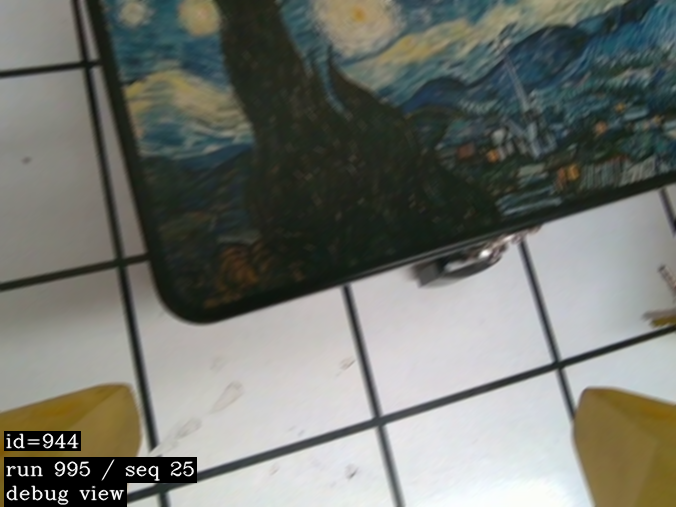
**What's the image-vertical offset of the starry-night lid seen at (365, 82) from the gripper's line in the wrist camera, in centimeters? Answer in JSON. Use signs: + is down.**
{"down_cm": -4.4}

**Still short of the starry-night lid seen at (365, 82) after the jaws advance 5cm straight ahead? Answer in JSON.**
{"result": true}

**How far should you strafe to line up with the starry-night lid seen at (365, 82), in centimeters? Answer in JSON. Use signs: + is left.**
{"left_cm": -0.3}

